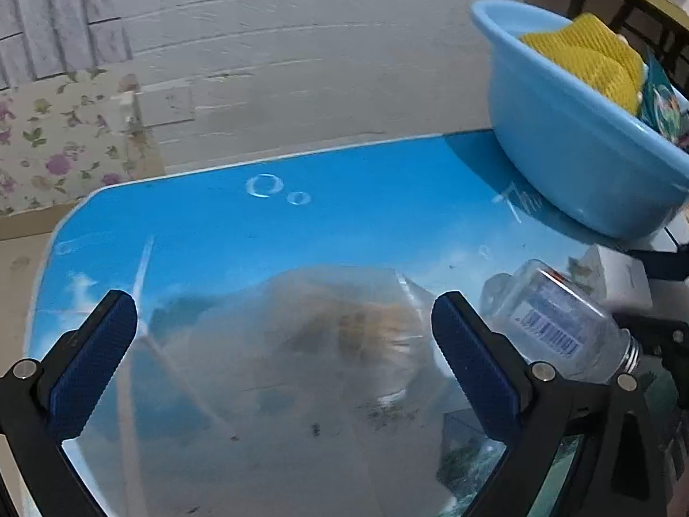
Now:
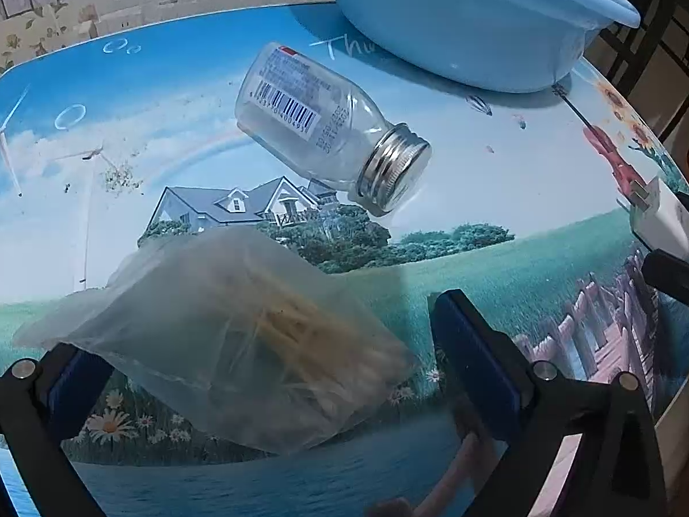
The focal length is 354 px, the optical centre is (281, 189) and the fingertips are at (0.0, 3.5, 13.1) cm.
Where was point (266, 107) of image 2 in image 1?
[532, 333]
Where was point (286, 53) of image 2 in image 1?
[556, 281]
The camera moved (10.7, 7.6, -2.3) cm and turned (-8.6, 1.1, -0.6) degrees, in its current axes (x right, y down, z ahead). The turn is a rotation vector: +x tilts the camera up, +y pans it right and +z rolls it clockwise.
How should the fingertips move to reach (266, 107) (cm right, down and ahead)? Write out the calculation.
In image 1: (532, 333)
Lens distortion: too large to triangulate
Depth by eye ~ 14.3 cm
Right of the camera = (x - centre x) * depth / focal length = (266 - 281) * 14.3 / 354 = -0.6 cm
Down from the camera = (y - centre y) * depth / focal length = (107 - 189) * 14.3 / 354 = -3.3 cm
Offset = (right, down, depth) - fingertips = (-0.6, -3.3, 14.3) - (0.0, 3.5, 13.1) = (-0.6, -6.8, 1.2) cm
Between the fingers? no
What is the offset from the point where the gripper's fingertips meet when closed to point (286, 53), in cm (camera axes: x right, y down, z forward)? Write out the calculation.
In image 1: (556, 281)
Lens distortion: too large to triangulate
Depth by eye ~ 13.9 cm
Right of the camera ~ 0.2 cm
Down from the camera ~ -5.6 cm
Offset = (right, down, depth) - fingertips = (0.2, -5.6, 13.9) - (0.0, 3.5, 13.1) = (0.2, -9.1, 0.8) cm
Between the fingers? no
